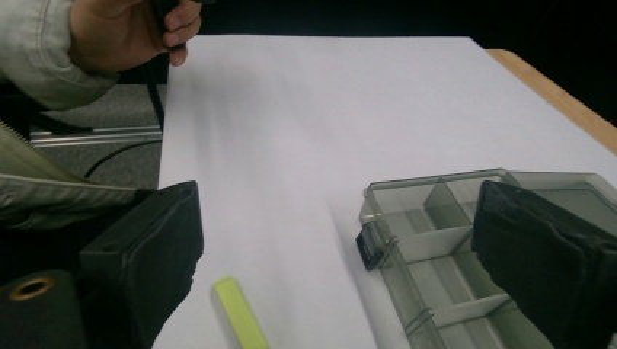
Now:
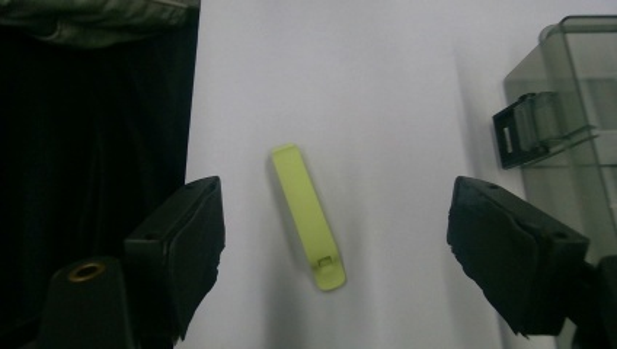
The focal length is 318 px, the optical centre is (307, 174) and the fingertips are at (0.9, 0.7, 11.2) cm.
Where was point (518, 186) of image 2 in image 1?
[382, 283]
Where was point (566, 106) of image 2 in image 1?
[382, 228]
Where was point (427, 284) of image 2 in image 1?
out of view
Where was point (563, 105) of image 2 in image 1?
[381, 228]
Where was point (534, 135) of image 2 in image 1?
[373, 246]
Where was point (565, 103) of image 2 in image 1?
[381, 227]
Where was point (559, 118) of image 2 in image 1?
[381, 235]
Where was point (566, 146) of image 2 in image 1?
[389, 250]
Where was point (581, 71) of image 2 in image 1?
[383, 210]
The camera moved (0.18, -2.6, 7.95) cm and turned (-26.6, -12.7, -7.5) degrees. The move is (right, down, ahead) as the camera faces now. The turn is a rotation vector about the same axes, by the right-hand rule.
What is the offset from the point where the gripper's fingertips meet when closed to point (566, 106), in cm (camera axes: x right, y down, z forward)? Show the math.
Match in image 1: (382, 228)
Lens distortion: small
Corrected for the turn = (382, 228) rotated by (26.6, 12.7, 7.5) degrees = (467, 91)
Parallax in x = 467 − 566 = -99 px
Pixels from centre = 467 − 307 = 160 px
Depth = (focal length × move right − pixels from centre × move ahead) / parallax = (318 × 0.18 − 160 × 7.95) / (-99) = (57.24 − 1272) / (-99) = -1214.76 / (-99) = 12.3 cm
Right of the camera ≈ 10.2 cm
Down from the camera ≈ -2.6 cm
From the fingertips = (right, down, depth) − fingertips = (10.2, -2.6, 12.3) − (0.9, 0.7, 11.2) = (9.3, -3.3, 1.1) cm
Between the fingers? no
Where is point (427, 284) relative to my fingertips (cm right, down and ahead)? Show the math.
Match in image 1: out of view, so can't triangulate
Estimated depth ≈ 13.9 cm
Right of the camera = (x − centre x) × depth / focal length = (427 − 307) × 13.9 / 318 = 5.2 cm
Down from the camera = (y − centre y) × depth / focal length = (284 − 174) × 13.9 / 318 = 4.8 cm
From the fingertips = (right, down, depth) − fingertips = (5.2, 4.8, 13.9) − (0.9, 0.7, 11.2) = (4.3, 4.1, 2.7) cm
Between the fingers? no
